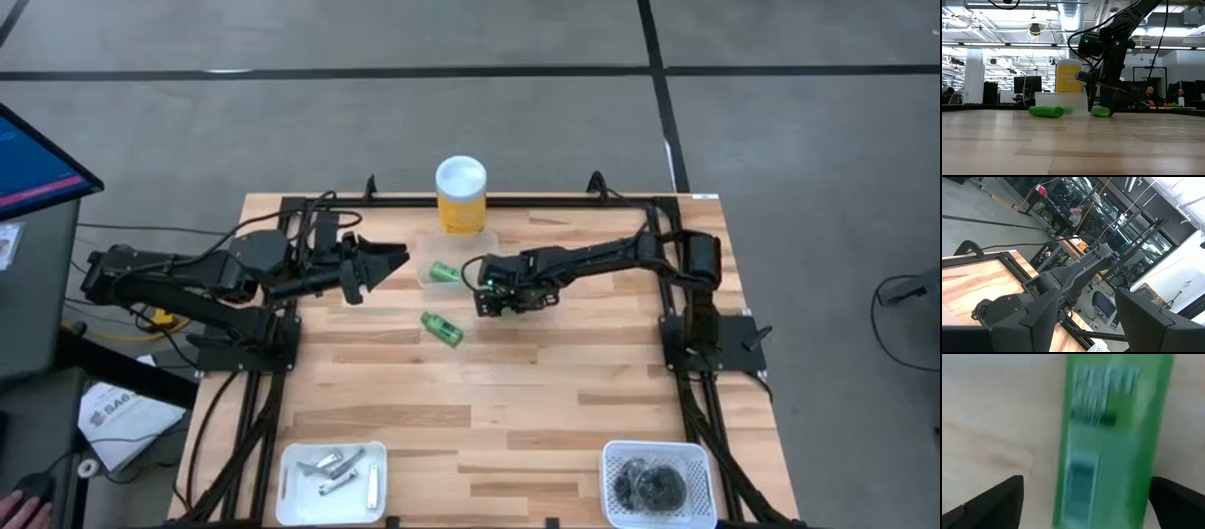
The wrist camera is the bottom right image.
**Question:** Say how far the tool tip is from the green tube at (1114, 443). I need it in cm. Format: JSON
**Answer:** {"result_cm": 3.4}

